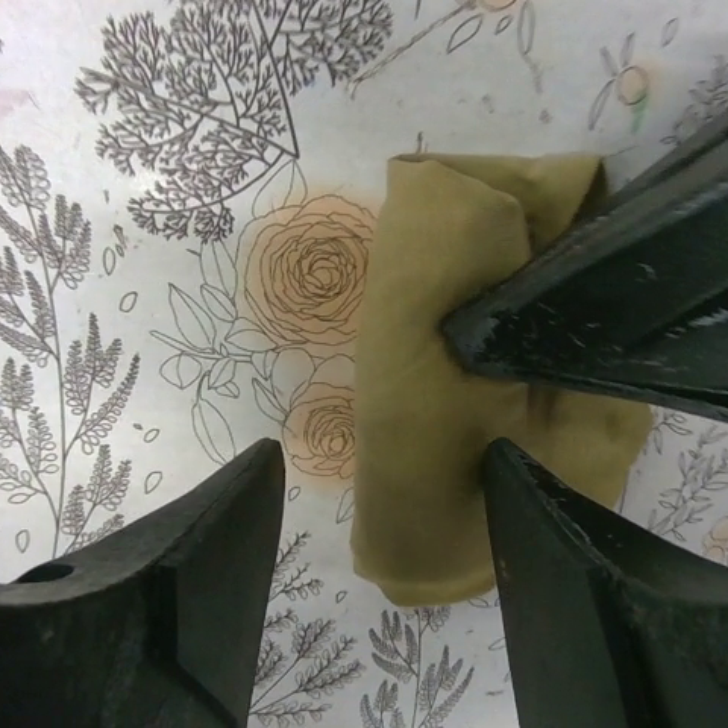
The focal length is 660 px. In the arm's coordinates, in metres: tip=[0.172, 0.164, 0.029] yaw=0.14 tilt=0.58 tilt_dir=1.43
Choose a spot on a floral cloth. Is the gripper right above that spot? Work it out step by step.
Floral cloth: at (99, 163)
Spot straight below the gripper: (381, 452)
Gap right in the image ≈ -0.059 m
Gap up in the image ≈ 0.064 m
Image right, in the arm's axes = (cos(yaw), sin(yaw)) = (cos(0.14), sin(0.14)) = (0.990, 0.140)
Image up, in the arm's axes = (-sin(yaw), cos(yaw)) = (-0.140, 0.990)
Move = gap right × image right + gap up × image up = -0.059 × (0.990, 0.140) + 0.064 × (-0.140, 0.990) = (-0.067, 0.055) m
New position = tip + move = (0.172, 0.164) + (-0.067, 0.055) = (0.105, 0.219) m
Distance to move = √((-0.067)² + 0.055²) = 0.087 m
Lined up (within 0.02 m)? 0.087 ≥ 0.02, so no
